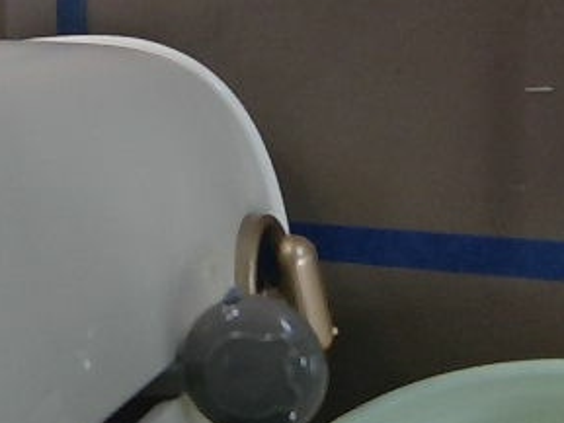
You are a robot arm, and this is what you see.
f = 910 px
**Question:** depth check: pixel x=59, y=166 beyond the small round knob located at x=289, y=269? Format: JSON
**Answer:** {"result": false}

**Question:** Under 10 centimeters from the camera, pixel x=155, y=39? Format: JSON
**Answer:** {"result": false}

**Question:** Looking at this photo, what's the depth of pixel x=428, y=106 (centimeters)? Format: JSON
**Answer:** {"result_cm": 23.3}

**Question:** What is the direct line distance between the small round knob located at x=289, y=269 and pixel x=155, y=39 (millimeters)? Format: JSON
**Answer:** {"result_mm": 80}

